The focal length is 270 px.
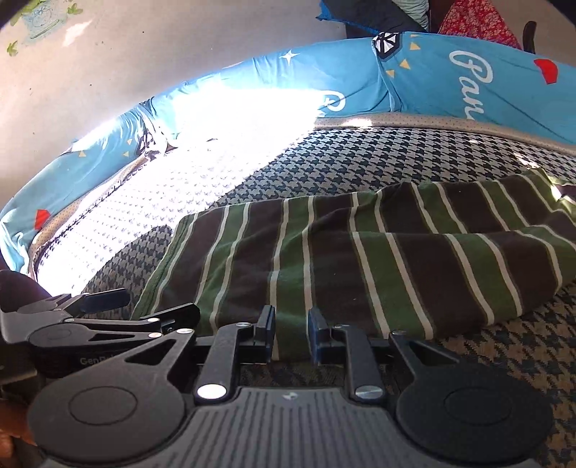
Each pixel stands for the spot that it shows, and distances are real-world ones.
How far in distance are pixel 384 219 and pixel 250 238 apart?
0.452 ft

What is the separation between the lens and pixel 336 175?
1.123 ft

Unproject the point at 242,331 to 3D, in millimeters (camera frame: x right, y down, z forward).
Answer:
(-17, 29, 91)

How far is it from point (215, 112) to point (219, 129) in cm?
5.0

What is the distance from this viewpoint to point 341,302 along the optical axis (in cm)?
19.3

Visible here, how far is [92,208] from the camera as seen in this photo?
516mm

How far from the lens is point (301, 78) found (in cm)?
47.4

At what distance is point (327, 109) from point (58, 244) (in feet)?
2.147

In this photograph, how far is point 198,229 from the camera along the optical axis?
0.321 meters

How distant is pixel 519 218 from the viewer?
0.636 ft

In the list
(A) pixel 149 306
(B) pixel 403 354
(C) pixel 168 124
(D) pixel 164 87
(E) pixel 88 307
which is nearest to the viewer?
(B) pixel 403 354

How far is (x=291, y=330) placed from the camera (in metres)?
0.181

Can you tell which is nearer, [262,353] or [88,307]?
[262,353]

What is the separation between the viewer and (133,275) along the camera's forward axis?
301 mm

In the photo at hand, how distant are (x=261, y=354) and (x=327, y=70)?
0.534 m

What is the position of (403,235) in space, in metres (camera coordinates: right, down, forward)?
(0.097, -0.012, 0.214)

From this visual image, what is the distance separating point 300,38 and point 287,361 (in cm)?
150.3

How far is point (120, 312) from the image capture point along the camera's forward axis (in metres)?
0.258

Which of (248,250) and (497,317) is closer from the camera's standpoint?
(497,317)

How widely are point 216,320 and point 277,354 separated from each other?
0.195ft

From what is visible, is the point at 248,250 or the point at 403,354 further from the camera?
the point at 248,250

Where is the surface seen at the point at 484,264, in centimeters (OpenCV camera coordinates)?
(14.6, 1.1, 16.3)

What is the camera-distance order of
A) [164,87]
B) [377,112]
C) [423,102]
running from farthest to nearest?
[164,87] > [377,112] > [423,102]
